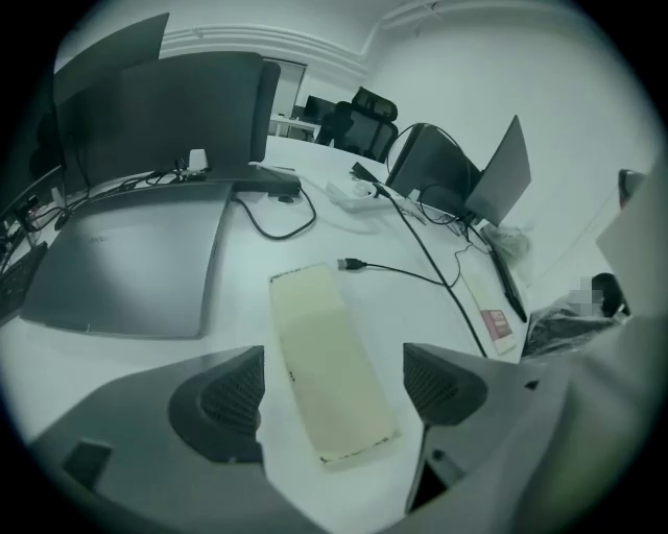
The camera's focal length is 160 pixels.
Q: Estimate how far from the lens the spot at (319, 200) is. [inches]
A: 12.6 inches.
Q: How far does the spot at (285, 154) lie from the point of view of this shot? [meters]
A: 0.476 meters.
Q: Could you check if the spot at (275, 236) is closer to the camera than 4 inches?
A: No.
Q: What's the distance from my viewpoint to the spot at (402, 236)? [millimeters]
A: 335 millimeters.
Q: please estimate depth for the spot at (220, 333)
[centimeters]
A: 11.5 centimeters.
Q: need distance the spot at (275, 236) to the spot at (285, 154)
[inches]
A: 18.2 inches.
